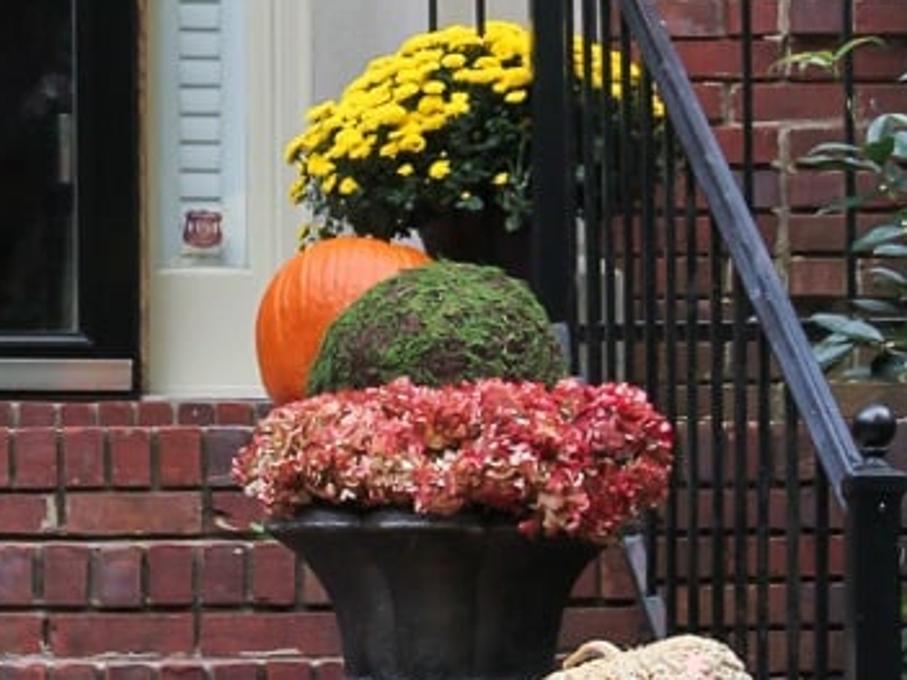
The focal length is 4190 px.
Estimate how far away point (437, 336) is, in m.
5.39
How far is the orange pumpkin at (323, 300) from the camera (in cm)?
636.3
